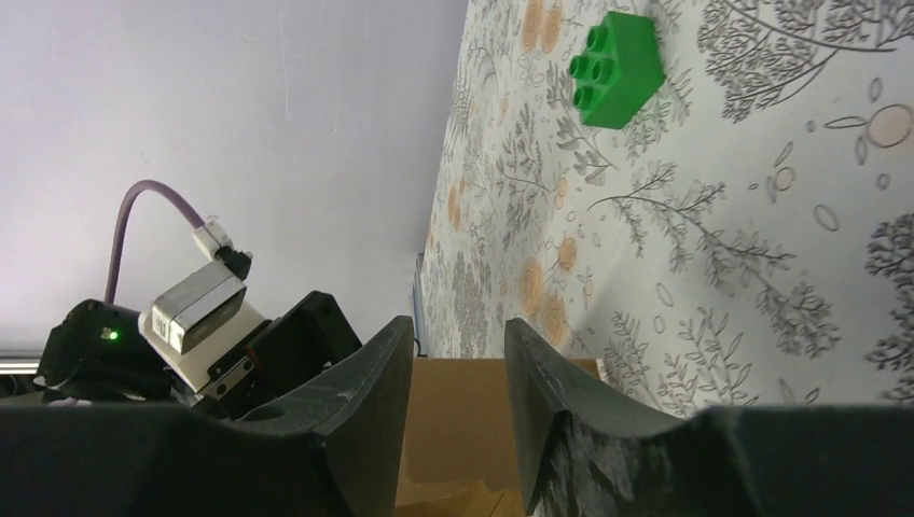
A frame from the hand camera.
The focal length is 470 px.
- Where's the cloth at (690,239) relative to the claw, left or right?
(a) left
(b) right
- (b) right
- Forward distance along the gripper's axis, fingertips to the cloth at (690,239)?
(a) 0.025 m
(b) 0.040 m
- (a) 0.025 m
